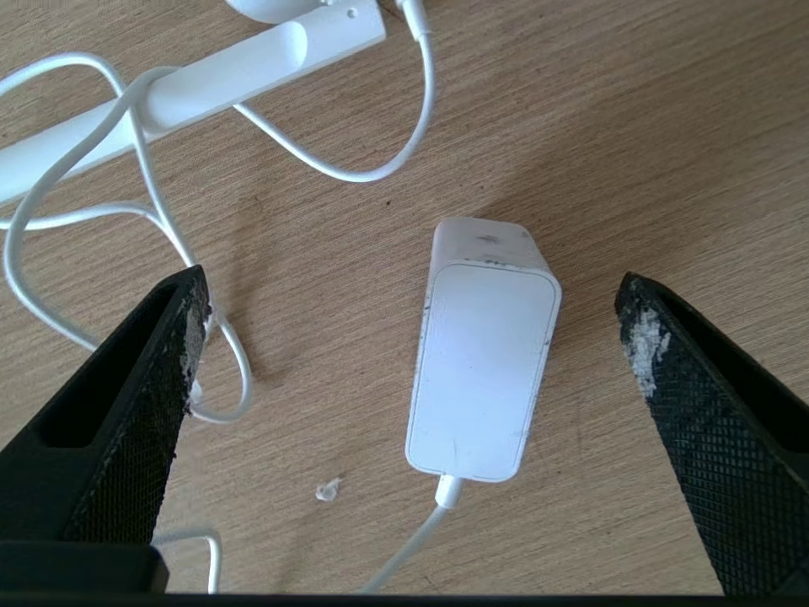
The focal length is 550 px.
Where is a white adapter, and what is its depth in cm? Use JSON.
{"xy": [491, 304], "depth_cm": 11.3}
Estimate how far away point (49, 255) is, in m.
0.18
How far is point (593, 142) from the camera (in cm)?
16.0
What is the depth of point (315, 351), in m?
0.17
